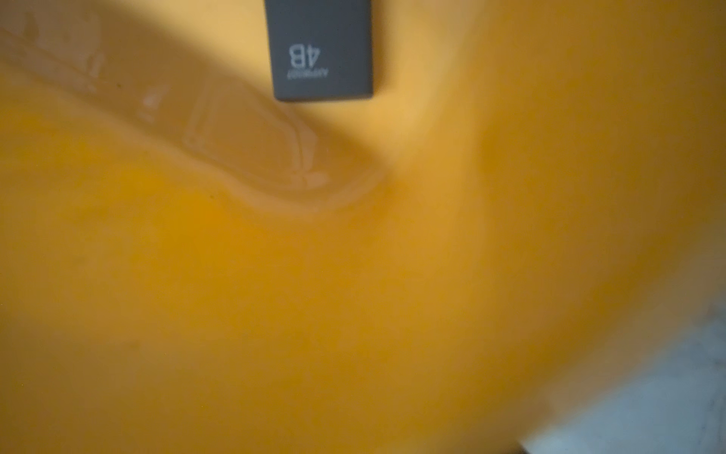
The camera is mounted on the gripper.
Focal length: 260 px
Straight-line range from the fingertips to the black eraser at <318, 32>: 10 centimeters.
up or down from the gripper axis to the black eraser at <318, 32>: Up.
